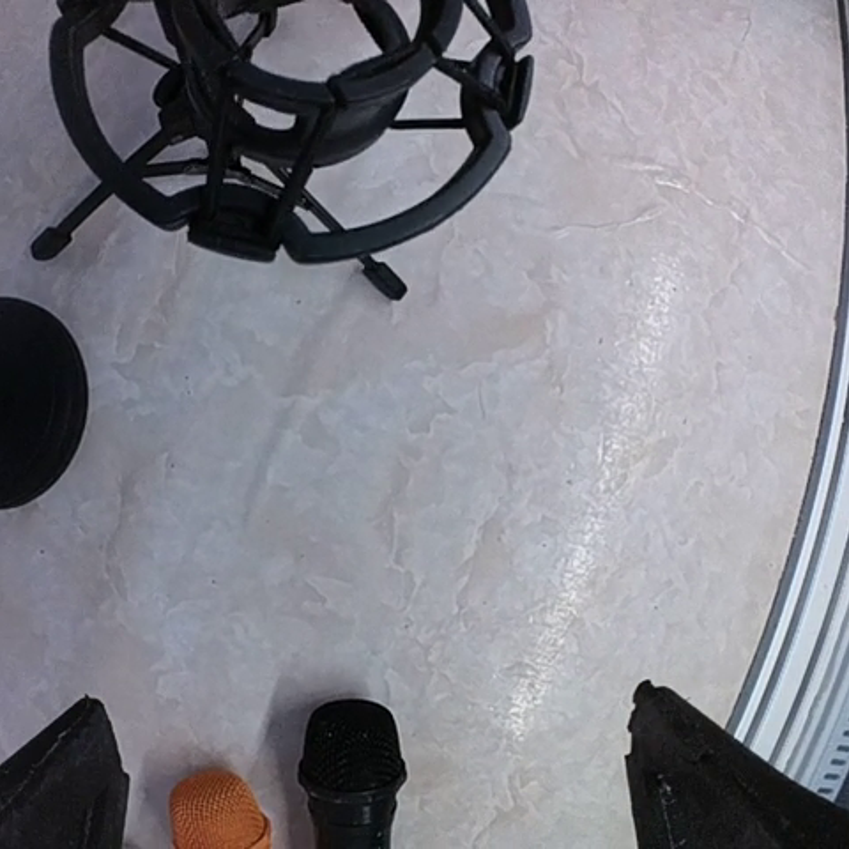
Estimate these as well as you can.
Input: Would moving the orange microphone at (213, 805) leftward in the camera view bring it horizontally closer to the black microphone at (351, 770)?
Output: No
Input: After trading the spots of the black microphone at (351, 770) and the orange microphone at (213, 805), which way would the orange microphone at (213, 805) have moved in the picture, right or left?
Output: Right
